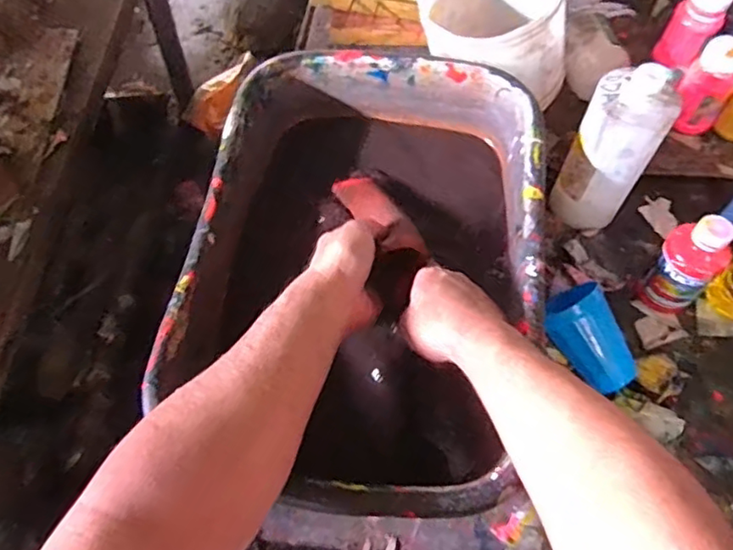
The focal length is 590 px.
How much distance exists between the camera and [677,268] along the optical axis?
59.4 centimetres

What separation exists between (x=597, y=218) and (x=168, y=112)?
1.420 metres

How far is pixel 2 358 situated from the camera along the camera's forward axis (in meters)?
0.940

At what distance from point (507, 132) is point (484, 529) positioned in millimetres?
407

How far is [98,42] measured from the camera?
1.179 m

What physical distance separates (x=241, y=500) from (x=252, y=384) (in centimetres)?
7.5

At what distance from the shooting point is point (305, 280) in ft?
1.649

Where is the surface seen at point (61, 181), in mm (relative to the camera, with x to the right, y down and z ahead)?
(-556, -171, 1084)

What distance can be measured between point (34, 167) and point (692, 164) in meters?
1.060

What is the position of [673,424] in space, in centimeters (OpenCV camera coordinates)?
(30.8, 15.0, 59.1)

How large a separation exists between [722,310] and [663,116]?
238mm

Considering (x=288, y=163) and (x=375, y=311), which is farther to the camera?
(x=288, y=163)

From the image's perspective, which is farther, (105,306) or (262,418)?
(105,306)

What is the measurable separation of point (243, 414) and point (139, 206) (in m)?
1.540

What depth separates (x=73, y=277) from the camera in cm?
171.0

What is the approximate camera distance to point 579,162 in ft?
2.080

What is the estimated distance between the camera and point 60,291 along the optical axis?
164.1cm

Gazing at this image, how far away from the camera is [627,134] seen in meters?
0.572

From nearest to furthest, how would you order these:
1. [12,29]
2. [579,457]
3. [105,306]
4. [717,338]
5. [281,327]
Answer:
[579,457] < [281,327] < [717,338] < [12,29] < [105,306]

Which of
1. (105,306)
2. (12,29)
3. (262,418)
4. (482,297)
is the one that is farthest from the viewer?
(105,306)

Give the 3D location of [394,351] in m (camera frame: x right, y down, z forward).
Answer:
(0.027, 0.075, 0.574)

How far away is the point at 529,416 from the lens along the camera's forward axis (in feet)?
1.298

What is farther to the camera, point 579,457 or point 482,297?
point 482,297
